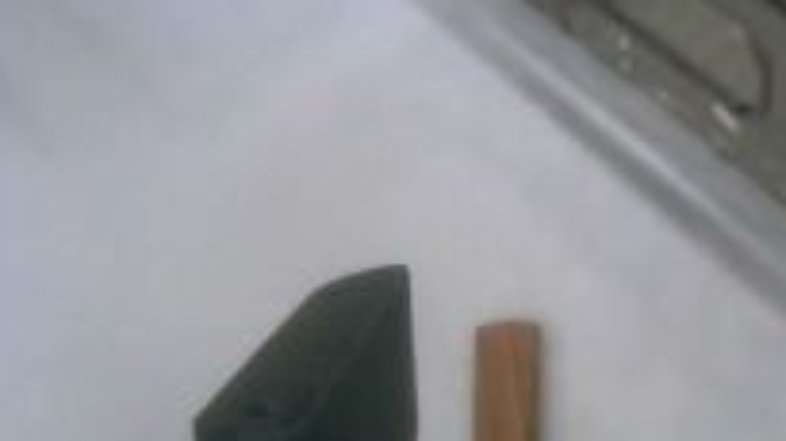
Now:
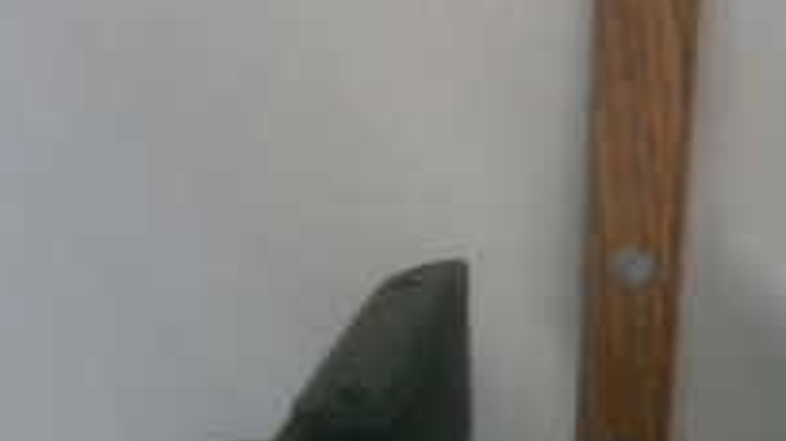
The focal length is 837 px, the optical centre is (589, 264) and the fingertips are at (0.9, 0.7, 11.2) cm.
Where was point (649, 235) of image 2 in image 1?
out of view
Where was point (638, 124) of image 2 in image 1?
out of view
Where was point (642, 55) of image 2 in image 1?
[501, 435]
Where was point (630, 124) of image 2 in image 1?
out of view
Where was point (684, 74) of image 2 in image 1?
out of view
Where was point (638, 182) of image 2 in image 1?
out of view
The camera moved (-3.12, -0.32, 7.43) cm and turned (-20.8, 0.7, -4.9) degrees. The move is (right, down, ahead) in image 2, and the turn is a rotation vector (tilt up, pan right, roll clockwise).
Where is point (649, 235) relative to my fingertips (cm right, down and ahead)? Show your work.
Match in image 1: out of view, so can't triangulate
Depth ≈ 12.1 cm
Right of the camera = (x - centre x) · depth / focal length = (649 - 589) · 12.1 / 837 = 0.9 cm
Down from the camera = (y - centre y) · depth / focal length = (235 - 264) · 12.1 / 837 = -0.4 cm
From the fingertips = (right, down, depth) - fingertips = (0.9, -0.4, 12.1) - (0.9, 0.7, 11.2) = (0.0, -1.1, 0.9) cm
Would the fingertips close on that exact spot? maybe
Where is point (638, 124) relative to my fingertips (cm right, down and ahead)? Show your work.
Match in image 1: out of view, so can't triangulate
Depth ≈ 12.3 cm
Right of the camera = (x - centre x) · depth / focal length = (638 - 589) · 12.3 / 837 = 0.7 cm
Down from the camera = (y - centre y) · depth / focal length = (124 - 264) · 12.3 / 837 = -2.1 cm
From the fingertips = (right, down, depth) - fingertips = (0.7, -2.1, 12.3) - (0.9, 0.7, 11.2) = (-0.2, -2.8, 1.1) cm
Would the fingertips close on that exact spot? no
